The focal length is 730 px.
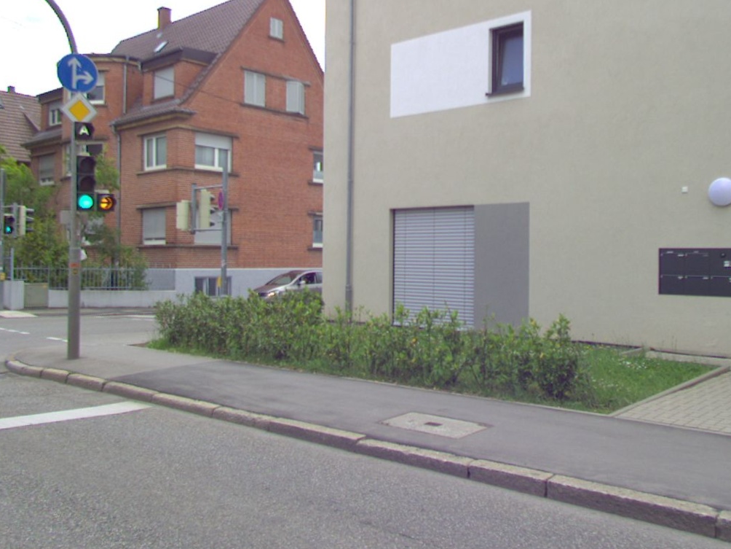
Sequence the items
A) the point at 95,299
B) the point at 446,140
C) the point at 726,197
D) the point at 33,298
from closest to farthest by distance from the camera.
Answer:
the point at 726,197 → the point at 446,140 → the point at 33,298 → the point at 95,299

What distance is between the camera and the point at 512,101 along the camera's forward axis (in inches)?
508

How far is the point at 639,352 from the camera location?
395 inches

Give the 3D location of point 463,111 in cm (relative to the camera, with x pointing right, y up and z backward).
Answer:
(186, 301, -1362)

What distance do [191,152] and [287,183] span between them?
4.99 meters

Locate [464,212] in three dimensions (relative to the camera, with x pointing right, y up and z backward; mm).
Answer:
(1893, 1155, -13844)

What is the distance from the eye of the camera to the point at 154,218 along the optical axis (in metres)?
28.5

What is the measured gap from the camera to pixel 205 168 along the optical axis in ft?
93.4

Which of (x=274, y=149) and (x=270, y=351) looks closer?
(x=270, y=351)

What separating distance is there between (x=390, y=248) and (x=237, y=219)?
51.5ft

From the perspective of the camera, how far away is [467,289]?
13.8m

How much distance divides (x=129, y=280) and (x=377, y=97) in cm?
1485

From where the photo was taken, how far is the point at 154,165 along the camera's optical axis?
28.7m

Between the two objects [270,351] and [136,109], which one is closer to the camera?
[270,351]

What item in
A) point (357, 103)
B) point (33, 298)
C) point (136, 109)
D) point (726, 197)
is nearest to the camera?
point (726, 197)

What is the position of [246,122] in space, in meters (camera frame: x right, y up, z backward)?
(-4.89, 6.09, -29.69)

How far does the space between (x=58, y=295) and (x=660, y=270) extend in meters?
19.5

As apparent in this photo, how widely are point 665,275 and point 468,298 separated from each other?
3.79m

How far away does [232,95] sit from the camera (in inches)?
1146

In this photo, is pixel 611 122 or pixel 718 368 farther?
pixel 611 122

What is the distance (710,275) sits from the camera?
423 inches

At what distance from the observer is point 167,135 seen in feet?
90.8

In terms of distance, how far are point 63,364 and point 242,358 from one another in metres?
2.44
